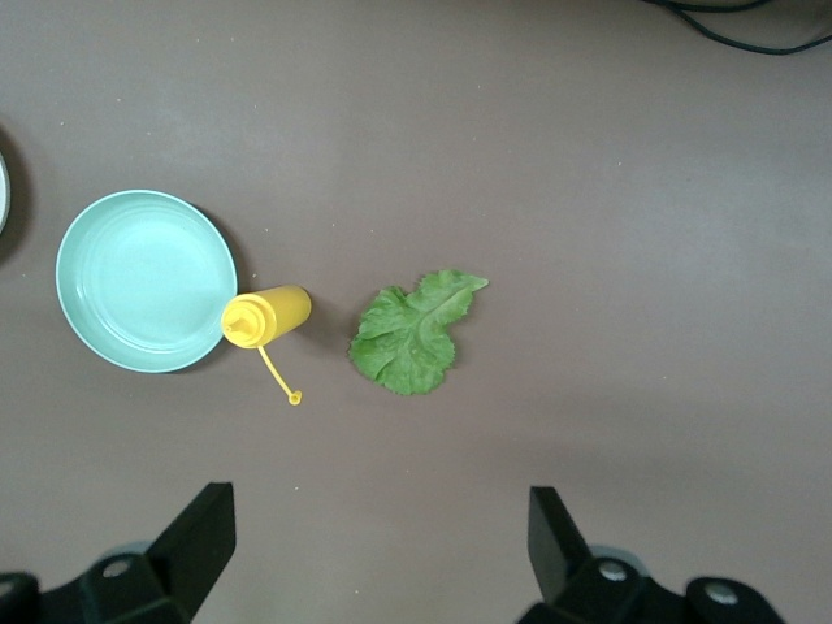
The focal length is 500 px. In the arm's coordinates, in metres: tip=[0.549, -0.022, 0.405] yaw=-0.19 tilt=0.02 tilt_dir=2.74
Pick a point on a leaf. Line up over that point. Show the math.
Leaf: at (403, 350)
Spot straight below the gripper: (414, 328)
Gap right in the picture ~ -0.013 m
Gap up in the picture ~ -0.024 m
Picture right, in the arm's axes = (cos(yaw), sin(yaw)) = (cos(-0.19), sin(-0.19)) = (0.982, -0.189)
Picture up, in the arm's axes = (-sin(yaw), cos(yaw)) = (0.189, 0.982)
Move = gap right * picture right + gap up * picture up = -0.013 * (0.982, -0.189) + (-0.024) * (0.189, 0.982) = (-0.017, -0.021) m
Goal = tip + move = (0.549, -0.022) + (-0.017, -0.021) = (0.532, -0.043) m
Distance to move = sqrt((-0.017)**2 + (-0.021)**2) = 0.027 m
Lined up already (within 0.02 m)? 0.027 >= 0.02, so no
